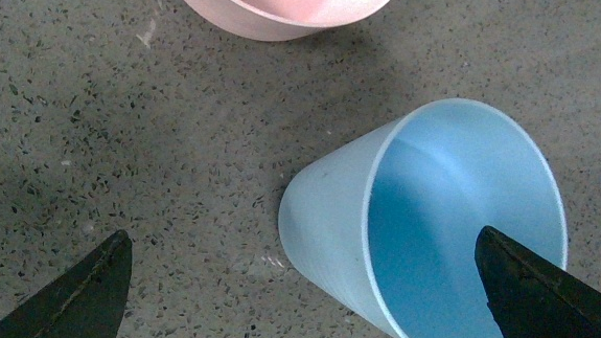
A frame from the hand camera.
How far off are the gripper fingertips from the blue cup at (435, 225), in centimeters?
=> 8.3 centimeters.
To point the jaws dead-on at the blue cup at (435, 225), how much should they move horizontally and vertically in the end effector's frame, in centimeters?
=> Right by 5.7 centimeters, down by 3.7 centimeters.
